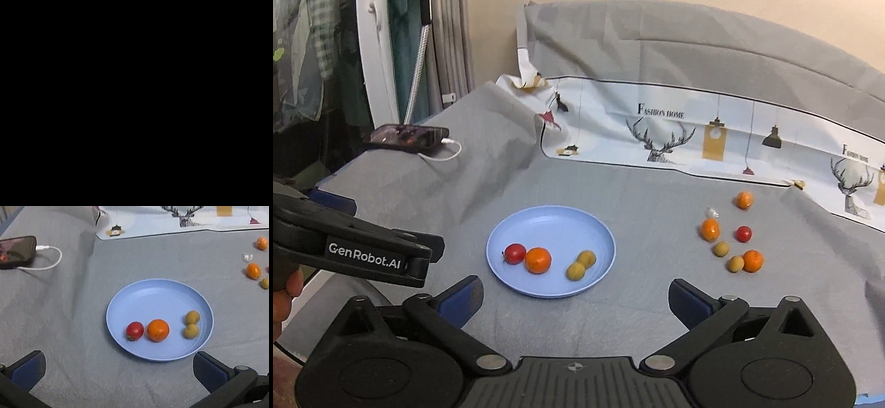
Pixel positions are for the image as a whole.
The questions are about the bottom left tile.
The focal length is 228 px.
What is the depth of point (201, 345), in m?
0.367
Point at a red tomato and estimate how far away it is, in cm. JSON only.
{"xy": [134, 330], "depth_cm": 39.6}
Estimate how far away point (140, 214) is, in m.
0.741
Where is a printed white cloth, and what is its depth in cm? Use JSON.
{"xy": [219, 206], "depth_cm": 71.0}
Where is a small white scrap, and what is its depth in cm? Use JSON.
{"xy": [247, 256], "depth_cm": 56.1}
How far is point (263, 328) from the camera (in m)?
0.399
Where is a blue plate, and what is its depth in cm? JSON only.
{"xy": [152, 292], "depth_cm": 48.3}
